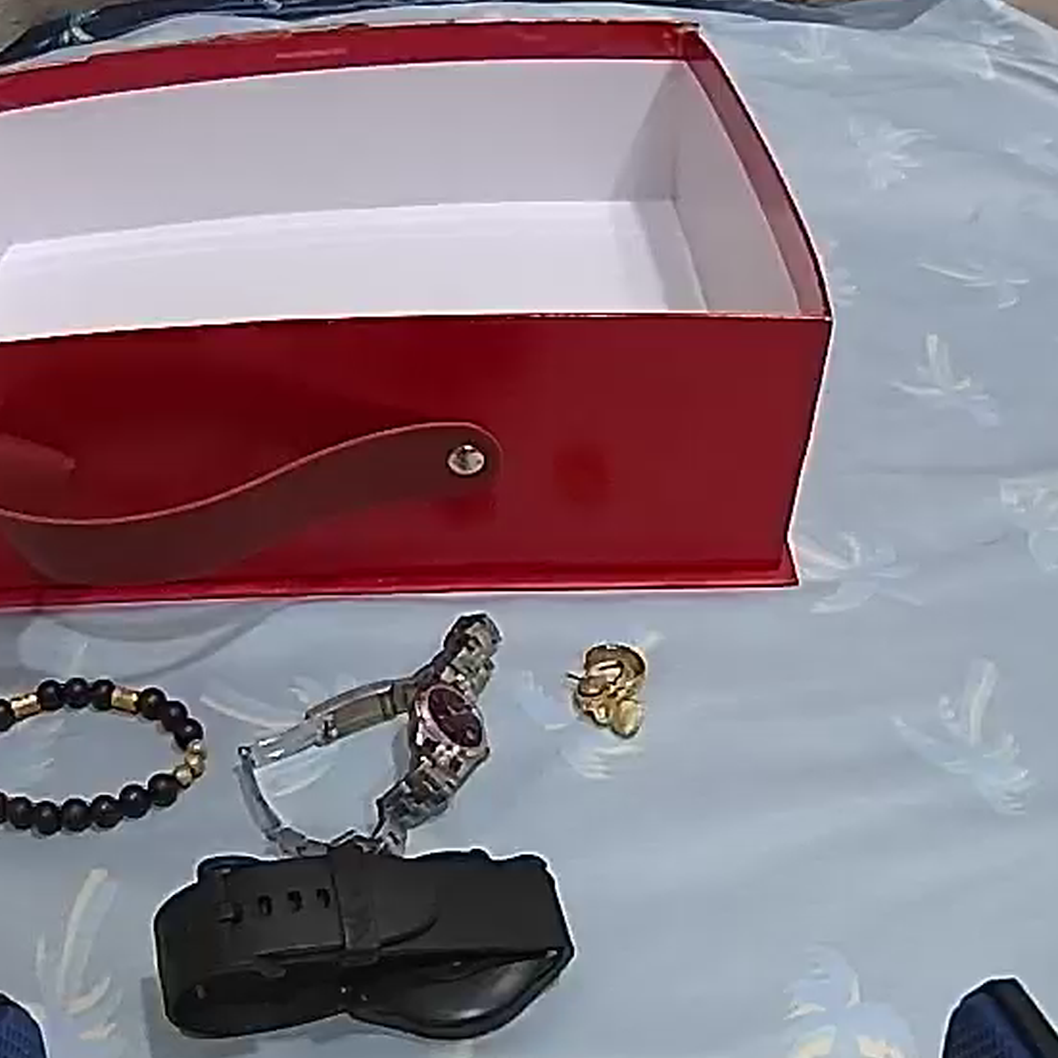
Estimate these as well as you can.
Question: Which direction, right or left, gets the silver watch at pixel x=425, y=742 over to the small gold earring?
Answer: right

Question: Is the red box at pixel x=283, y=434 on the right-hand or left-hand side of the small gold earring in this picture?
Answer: left

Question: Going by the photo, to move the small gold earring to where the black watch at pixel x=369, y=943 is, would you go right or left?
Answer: left

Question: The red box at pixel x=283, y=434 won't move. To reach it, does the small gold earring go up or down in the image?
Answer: up

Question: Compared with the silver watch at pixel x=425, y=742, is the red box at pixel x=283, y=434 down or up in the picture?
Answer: up

